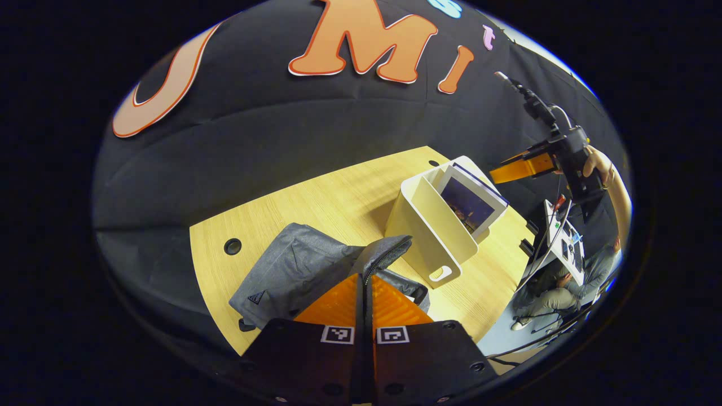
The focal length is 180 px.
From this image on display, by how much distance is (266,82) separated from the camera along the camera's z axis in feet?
0.78

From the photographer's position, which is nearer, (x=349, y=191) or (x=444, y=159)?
(x=349, y=191)

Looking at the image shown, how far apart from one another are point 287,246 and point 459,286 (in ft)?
1.58

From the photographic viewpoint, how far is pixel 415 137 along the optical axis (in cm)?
77.9

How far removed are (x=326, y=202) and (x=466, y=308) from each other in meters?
0.56

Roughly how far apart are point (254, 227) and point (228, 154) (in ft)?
0.83

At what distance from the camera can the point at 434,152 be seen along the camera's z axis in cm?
91.1

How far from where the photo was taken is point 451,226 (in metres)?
0.41

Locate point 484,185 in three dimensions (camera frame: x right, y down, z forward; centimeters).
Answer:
(27.1, -5.0, 32.9)

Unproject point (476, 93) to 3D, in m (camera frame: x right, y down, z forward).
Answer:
(0.663, -0.739, 0.685)

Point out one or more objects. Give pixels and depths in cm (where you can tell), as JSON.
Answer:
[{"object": "book", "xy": [471, 202], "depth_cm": 36.2}, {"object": "grey schoolbag", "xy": [293, 270], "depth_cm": 37.5}, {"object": "seated person", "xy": [555, 293]}, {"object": "bookshelf", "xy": [428, 237], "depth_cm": 35.5}]

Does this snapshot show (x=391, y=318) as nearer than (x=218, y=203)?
Yes

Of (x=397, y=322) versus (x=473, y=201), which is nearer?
(x=397, y=322)

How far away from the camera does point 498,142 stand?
0.94m

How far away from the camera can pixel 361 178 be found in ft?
2.21

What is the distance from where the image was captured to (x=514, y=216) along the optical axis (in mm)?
643

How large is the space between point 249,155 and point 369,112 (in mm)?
374

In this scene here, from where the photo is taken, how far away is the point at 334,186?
2.057 ft
